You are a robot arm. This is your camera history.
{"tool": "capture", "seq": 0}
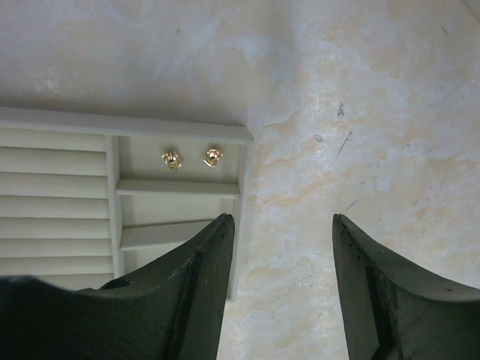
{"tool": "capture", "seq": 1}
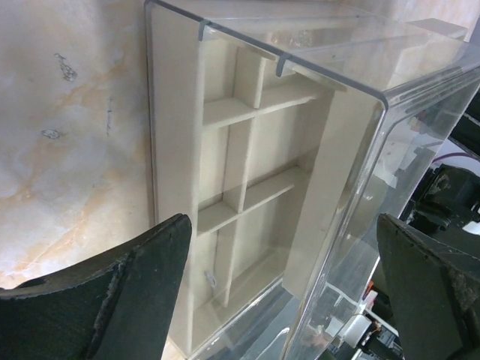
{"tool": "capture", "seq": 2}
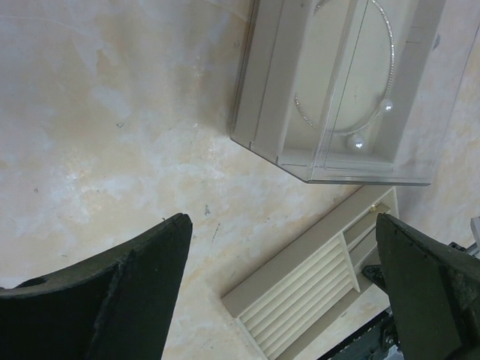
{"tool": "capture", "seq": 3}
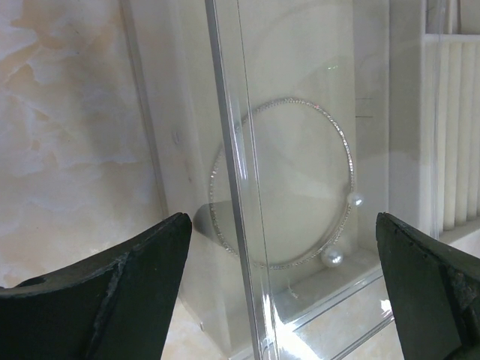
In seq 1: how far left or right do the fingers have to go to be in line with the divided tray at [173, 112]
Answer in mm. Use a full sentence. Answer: The arm's lateral step to align the jaws with the divided tray at [173, 112] is 47 mm left.
